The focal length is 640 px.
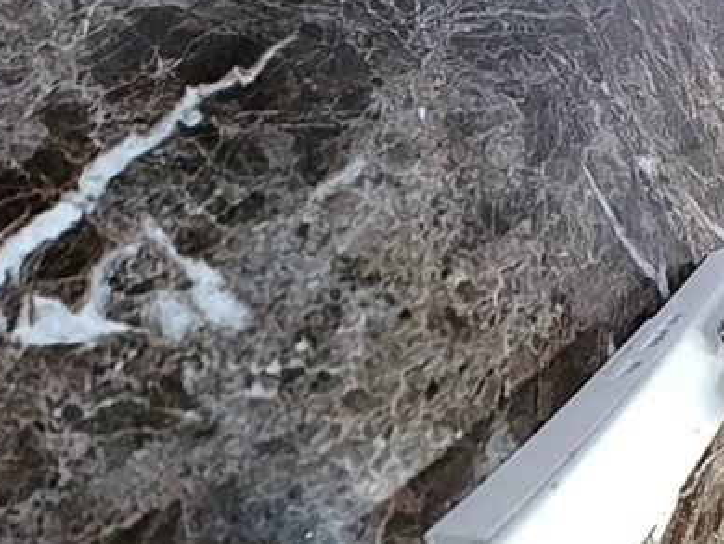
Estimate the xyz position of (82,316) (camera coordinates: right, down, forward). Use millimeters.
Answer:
(-50, 8, 106)

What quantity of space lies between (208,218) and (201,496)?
0.176 feet

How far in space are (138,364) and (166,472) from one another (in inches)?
0.79

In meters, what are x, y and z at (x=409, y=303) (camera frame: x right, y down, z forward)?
(0.010, 0.007, 0.141)

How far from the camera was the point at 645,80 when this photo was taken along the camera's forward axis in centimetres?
22.8

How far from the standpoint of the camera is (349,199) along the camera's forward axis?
0.462 ft

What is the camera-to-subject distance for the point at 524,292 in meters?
0.159

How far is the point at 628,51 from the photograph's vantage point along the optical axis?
22.8 centimetres

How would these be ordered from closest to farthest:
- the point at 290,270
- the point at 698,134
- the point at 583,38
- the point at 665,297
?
1. the point at 290,270
2. the point at 665,297
3. the point at 583,38
4. the point at 698,134

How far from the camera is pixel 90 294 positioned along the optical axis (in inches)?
4.24

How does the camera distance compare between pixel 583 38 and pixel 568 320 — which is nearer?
pixel 568 320

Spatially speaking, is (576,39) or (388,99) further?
(576,39)

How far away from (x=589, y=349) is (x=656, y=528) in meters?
0.058

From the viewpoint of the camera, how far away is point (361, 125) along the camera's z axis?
149mm

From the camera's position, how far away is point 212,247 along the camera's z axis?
0.122 metres

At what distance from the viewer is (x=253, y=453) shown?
114 millimetres

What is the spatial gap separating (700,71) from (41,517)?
0.304 metres

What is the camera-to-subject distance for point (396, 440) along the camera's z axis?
0.130 meters

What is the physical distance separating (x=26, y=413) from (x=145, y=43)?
3.18 inches

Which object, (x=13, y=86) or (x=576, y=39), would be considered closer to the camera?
(x=13, y=86)

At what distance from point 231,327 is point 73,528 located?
4.8 centimetres

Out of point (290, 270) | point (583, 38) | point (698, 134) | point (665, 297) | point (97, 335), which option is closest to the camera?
point (97, 335)

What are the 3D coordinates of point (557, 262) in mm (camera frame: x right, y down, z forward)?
(53, -3, 169)
